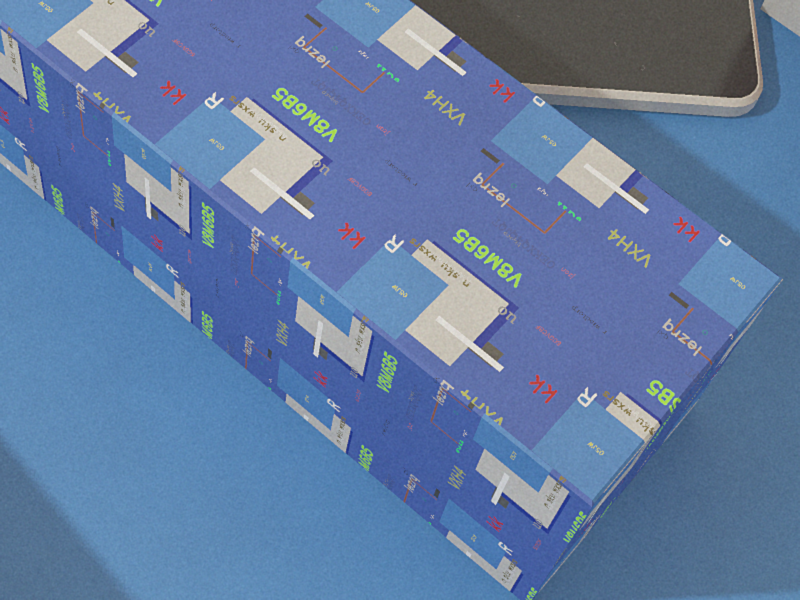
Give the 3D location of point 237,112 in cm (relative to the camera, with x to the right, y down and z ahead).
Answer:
(-3.7, -4.2, 35.1)

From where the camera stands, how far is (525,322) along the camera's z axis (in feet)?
1.098

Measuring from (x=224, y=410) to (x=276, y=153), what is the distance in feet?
0.261

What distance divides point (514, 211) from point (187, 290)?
0.091m

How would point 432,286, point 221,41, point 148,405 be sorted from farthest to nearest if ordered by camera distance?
point 148,405
point 221,41
point 432,286

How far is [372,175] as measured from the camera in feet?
1.139

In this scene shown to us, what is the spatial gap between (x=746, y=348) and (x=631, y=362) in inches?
3.88

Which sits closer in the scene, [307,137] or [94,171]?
[307,137]

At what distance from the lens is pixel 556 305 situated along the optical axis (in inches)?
13.28

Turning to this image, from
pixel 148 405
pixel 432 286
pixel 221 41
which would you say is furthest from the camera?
pixel 148 405

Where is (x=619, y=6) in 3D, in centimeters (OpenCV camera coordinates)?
(6.5, -8.6, 46.0)

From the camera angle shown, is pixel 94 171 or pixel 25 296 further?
pixel 25 296

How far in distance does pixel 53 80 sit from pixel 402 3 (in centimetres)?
8.3

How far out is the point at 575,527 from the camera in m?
0.330

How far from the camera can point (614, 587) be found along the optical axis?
0.386 meters

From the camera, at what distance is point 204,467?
1.274ft

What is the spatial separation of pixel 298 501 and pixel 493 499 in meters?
0.060

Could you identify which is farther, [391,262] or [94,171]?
[94,171]

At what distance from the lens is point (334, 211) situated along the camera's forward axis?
34.2 cm

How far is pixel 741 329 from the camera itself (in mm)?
343

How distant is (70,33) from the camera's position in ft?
1.167

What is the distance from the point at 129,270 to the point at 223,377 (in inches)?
1.53

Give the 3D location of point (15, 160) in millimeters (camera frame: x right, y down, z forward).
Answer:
(-101, -37, 411)
